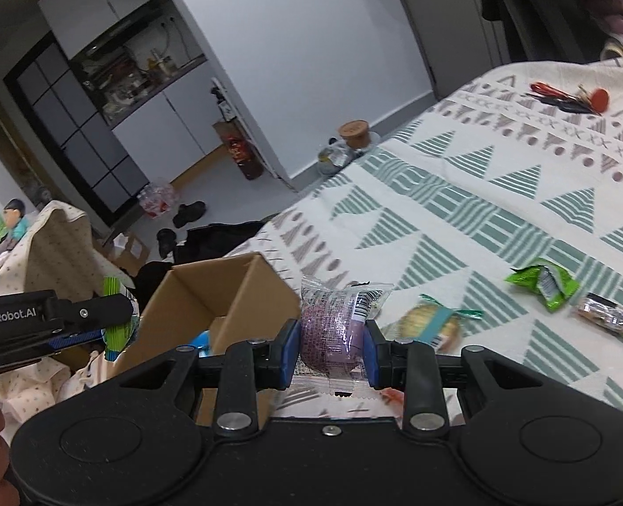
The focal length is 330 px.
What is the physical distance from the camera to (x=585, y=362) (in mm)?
174

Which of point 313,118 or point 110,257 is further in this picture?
point 110,257

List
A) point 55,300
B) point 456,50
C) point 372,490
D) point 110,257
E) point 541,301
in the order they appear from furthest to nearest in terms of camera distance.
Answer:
point 110,257 > point 456,50 > point 541,301 > point 55,300 > point 372,490

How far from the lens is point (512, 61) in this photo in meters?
0.688

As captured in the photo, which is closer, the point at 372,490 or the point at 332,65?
the point at 372,490

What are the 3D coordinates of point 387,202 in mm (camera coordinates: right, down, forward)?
(104, -69, 441)

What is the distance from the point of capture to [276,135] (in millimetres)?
1392

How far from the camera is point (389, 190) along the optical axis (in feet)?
1.490

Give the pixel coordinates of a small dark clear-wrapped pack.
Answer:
(605, 312)

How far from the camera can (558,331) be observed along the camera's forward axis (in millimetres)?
205

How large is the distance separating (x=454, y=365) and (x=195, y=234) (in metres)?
1.144

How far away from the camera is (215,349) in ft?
0.818

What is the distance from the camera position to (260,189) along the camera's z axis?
5.754ft

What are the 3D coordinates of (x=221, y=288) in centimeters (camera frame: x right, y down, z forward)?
(-10.7, 4.3, 38.2)

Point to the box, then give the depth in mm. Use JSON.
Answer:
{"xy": [216, 296], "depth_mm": 398}

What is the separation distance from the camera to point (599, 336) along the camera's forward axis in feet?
0.585

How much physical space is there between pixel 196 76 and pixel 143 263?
1423 millimetres

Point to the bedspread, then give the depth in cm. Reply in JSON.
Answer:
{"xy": [521, 204], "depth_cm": 31.1}

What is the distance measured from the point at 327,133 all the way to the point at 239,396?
60.10 inches

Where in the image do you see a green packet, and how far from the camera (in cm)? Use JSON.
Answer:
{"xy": [543, 285], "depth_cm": 21.9}

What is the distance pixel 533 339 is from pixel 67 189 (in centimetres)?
340.2
